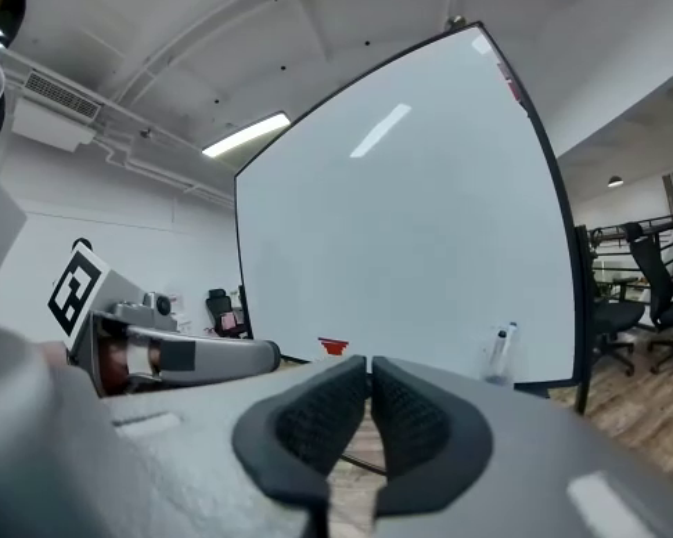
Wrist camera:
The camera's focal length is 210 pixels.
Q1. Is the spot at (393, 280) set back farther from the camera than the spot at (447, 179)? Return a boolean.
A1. true

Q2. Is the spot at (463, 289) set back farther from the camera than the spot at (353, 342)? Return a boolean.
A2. false

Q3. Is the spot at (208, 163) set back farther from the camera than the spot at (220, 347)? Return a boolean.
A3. true

